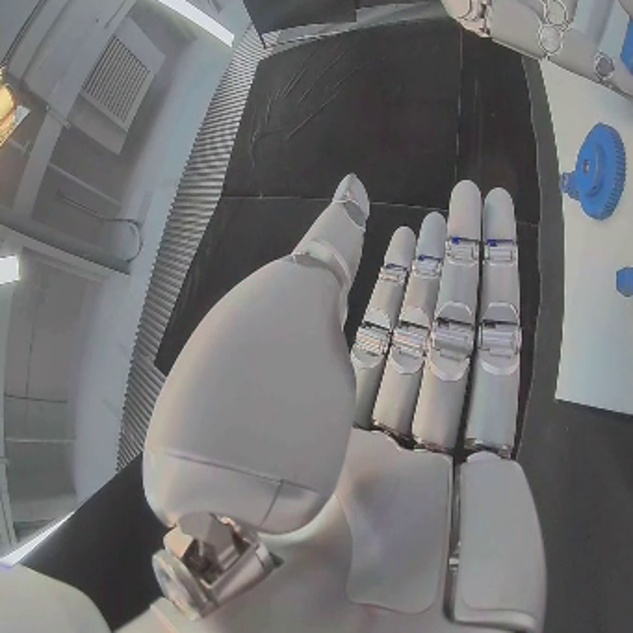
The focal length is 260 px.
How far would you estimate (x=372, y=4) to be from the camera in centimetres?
87.8

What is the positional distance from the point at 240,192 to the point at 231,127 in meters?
0.456

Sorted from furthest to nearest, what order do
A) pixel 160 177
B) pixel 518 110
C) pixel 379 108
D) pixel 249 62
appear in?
1. pixel 160 177
2. pixel 249 62
3. pixel 379 108
4. pixel 518 110

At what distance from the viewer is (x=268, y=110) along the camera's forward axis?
1057 mm

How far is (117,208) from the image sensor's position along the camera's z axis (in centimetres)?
161.6

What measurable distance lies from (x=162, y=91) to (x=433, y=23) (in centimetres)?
223.2

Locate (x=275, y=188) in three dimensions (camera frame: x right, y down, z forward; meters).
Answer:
(-0.170, -0.421, 0.968)

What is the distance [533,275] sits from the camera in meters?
0.518

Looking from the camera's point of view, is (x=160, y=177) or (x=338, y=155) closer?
(x=338, y=155)

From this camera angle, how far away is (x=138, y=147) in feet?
5.337

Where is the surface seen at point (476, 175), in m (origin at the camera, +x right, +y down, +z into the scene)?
(0.482, -0.328, 0.610)

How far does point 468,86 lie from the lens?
63.0 cm

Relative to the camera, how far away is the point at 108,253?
5.214 feet

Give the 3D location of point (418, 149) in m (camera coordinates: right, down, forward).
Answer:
(0.339, -0.435, 0.707)

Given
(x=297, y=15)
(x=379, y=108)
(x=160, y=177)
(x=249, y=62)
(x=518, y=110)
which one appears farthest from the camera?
(x=160, y=177)

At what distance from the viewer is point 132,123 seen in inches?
67.05

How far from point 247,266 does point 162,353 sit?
677 millimetres

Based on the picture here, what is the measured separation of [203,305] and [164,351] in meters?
0.370

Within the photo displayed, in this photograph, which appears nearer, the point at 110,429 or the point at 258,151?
the point at 258,151

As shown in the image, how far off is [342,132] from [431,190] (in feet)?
1.315

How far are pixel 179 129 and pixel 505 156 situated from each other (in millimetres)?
2061

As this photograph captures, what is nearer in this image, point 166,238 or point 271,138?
point 271,138

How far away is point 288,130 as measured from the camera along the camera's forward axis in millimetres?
977
